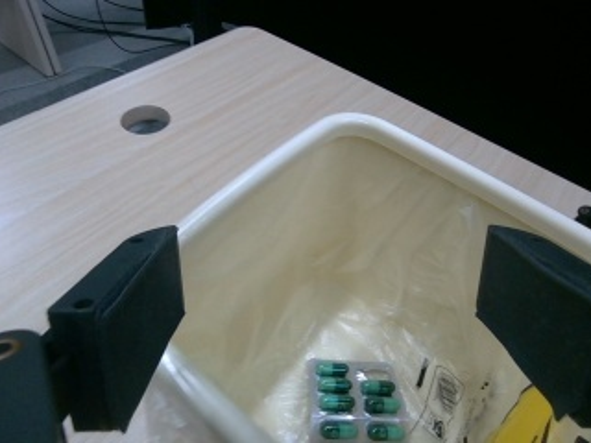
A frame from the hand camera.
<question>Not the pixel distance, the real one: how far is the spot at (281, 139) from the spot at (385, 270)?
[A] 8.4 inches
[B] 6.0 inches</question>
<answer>A</answer>
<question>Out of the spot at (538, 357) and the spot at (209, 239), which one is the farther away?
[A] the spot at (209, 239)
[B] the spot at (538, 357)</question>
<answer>A</answer>
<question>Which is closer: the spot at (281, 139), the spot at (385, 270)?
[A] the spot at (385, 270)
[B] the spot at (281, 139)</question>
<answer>A</answer>
